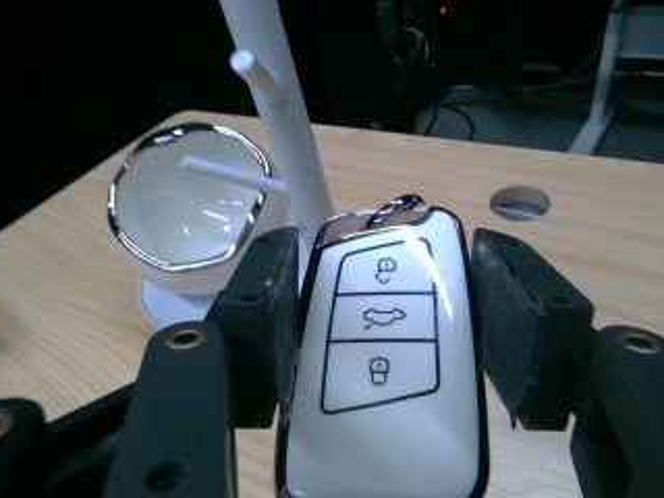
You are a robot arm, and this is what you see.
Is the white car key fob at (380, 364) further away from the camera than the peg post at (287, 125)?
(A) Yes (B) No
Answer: (B)
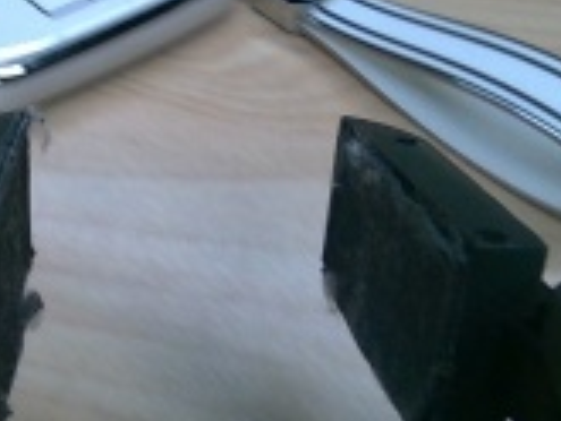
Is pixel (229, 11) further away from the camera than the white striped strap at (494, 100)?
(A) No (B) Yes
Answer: (B)
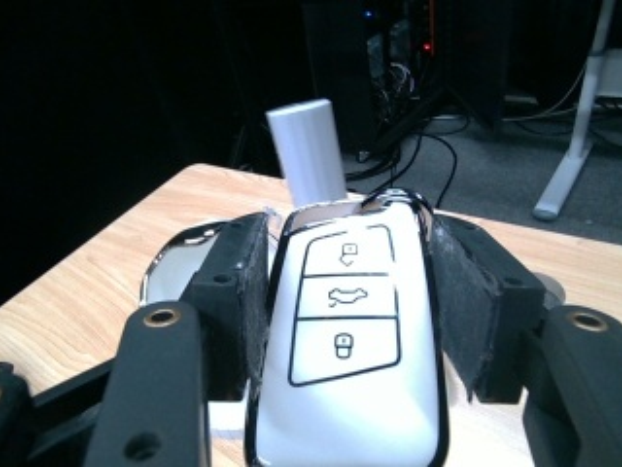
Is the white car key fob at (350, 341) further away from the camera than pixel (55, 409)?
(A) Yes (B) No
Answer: (A)
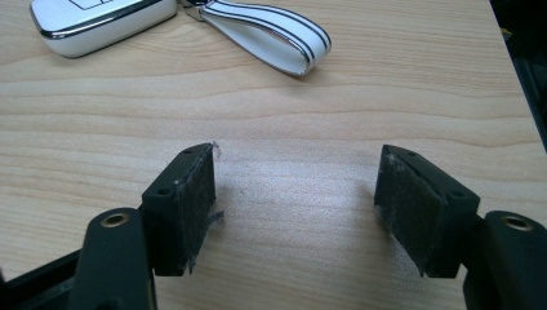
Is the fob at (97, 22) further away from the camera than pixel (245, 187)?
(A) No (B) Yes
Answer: (B)
